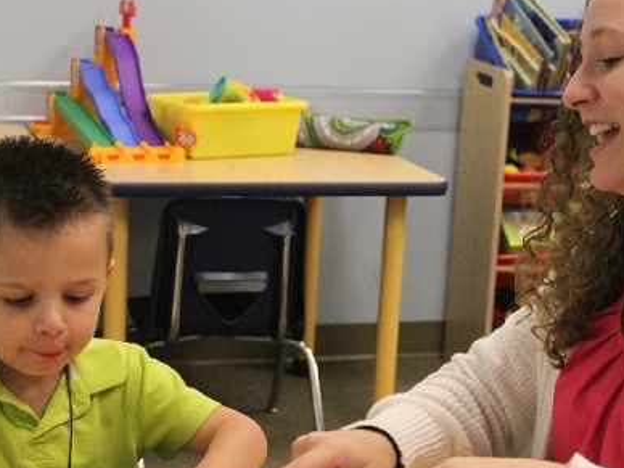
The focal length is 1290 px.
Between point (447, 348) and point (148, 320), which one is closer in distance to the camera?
point (148, 320)

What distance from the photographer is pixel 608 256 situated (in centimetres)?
159

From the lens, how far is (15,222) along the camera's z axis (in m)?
1.59

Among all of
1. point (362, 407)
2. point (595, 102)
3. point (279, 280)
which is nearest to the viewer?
point (595, 102)

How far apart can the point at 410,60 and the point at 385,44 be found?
0.34ft

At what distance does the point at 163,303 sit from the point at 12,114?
3.63 feet

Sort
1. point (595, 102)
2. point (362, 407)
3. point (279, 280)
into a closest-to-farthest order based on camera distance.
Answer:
point (595, 102) < point (279, 280) < point (362, 407)

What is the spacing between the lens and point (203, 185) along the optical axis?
3128 millimetres

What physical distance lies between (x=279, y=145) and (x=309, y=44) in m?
0.65

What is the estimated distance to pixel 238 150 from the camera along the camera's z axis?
11.7 ft

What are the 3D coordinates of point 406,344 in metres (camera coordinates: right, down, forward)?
(0.33, 0.38, 4.46)

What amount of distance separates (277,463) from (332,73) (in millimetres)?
1395

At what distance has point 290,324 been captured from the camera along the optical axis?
324 centimetres

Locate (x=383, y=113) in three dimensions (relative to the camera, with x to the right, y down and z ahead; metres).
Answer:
(0.24, -0.40, 4.25)

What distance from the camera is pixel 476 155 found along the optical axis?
13.8 ft

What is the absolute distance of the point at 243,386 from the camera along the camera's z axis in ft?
13.2

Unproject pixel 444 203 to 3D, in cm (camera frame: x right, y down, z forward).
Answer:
(45, -10, 440)

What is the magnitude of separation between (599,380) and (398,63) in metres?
2.81

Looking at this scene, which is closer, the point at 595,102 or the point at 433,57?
the point at 595,102

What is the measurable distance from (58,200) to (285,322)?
64.1 inches

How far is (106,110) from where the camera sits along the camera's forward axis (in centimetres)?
352

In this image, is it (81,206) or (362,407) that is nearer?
(81,206)

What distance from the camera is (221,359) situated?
4265 mm
